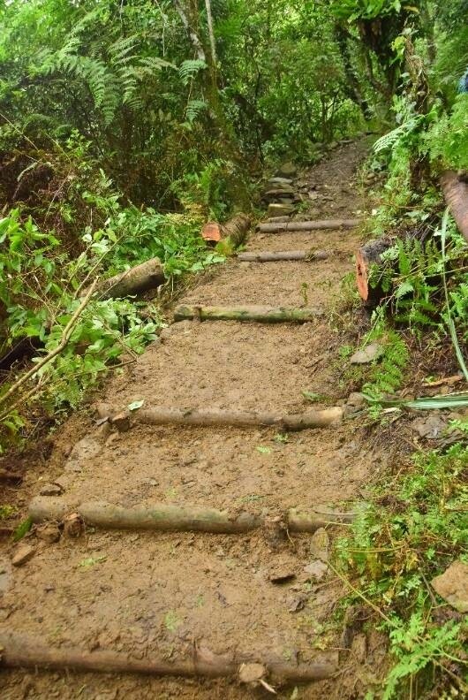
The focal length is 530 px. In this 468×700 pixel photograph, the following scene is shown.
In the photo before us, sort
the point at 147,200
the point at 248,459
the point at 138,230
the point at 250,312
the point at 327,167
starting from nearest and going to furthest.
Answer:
1. the point at 248,459
2. the point at 250,312
3. the point at 138,230
4. the point at 147,200
5. the point at 327,167

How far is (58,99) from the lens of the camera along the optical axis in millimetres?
6113

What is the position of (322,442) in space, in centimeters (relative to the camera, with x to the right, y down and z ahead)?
(50, 52, 298)

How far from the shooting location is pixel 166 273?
5277mm

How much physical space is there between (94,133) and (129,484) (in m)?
4.90

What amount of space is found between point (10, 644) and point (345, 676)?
4.42 ft

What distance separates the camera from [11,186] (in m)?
5.62

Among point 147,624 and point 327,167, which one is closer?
point 147,624

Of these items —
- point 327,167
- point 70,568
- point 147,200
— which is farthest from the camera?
point 327,167

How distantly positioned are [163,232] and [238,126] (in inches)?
140

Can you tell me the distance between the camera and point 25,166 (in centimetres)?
565

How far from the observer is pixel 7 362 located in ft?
14.0

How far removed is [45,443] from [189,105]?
4.69 meters

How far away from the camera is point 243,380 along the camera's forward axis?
3645 mm

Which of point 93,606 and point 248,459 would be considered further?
point 248,459

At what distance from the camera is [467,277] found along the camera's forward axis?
122 inches

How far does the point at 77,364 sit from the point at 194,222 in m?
2.83

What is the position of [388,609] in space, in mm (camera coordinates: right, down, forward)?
(553, 925, 1888)

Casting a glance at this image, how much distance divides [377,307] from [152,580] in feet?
7.15

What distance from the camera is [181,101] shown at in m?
6.59

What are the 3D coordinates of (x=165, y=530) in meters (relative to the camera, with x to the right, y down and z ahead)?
(-0.34, 0.90, 2.63)

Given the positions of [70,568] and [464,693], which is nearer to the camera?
[464,693]

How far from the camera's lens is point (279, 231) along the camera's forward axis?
661cm
